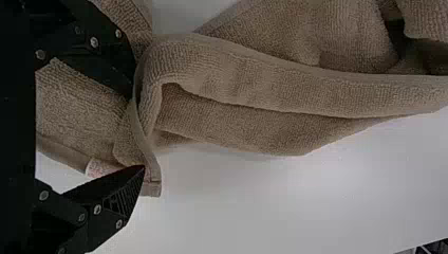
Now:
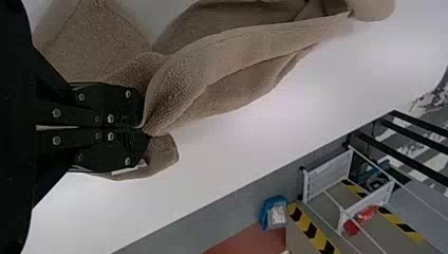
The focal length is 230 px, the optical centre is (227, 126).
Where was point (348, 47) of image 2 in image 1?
[425, 125]
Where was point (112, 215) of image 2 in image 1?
out of view
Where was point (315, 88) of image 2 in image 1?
[370, 175]
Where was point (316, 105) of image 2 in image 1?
[370, 199]
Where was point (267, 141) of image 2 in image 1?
[290, 239]
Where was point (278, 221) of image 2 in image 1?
out of view
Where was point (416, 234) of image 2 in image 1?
out of view
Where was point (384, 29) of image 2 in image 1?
out of view
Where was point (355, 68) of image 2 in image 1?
[436, 155]
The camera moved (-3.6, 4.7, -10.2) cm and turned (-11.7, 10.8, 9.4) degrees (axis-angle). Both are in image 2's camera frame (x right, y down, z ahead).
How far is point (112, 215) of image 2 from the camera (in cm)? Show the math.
In image 1: out of view, so can't triangulate
Depth: about 36.1 cm
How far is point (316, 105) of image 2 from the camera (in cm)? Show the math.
In image 1: (370, 199)
Lens distortion: small
Without the rotation = (370, 199) rotated by (11.7, -10.8, -9.4) degrees = (317, 128)
Shift in y = 128 - 105 = 23 px
Pixels from centre = 128 - 126 = 2 px
Depth = (focal length * move down - pixels from centre * move ahead) / shift = (230 * 4.7 - 2 * (-10.2)) / 23 = (1081 - (-20.4)) / 23 = 1101.4 / 23 = 47.9 cm
